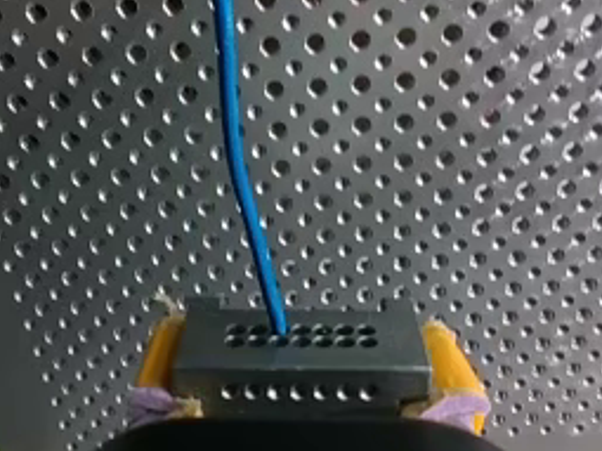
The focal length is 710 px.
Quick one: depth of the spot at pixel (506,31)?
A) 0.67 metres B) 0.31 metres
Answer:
B
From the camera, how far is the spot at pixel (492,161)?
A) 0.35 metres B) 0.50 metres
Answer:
A
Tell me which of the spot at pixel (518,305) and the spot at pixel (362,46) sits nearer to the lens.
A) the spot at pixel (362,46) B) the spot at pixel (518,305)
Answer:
A
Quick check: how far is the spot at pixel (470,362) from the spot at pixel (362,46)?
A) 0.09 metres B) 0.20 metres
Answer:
B
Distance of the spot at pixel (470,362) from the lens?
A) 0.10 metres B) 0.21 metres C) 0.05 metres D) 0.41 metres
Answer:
D
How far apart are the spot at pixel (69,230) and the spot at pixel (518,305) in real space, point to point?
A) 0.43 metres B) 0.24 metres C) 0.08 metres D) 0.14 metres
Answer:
B
